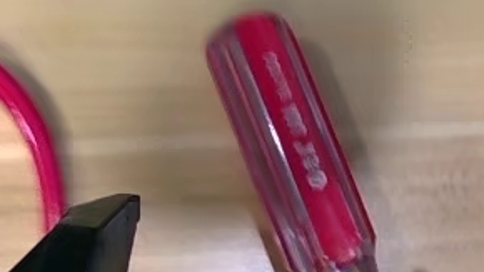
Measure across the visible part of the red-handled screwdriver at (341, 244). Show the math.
Actual span ≈ 2.2 cm
Edges: (287, 266), (374, 232)
Apparent span = √((374 − 287)² + (266 − 232)²) = 93 px
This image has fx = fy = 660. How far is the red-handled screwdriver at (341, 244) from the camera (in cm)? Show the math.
Depth = focal length × actual span / apparent span = 660 × 2.2 / 93 = 15.6 cm
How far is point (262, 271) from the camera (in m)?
0.160
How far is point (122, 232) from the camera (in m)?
0.118
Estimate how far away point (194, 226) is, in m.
0.162
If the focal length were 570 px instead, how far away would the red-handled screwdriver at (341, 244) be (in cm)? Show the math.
Depth = focal length × actual span / apparent span = 570 × 2.2 / 93 = 13.5 cm
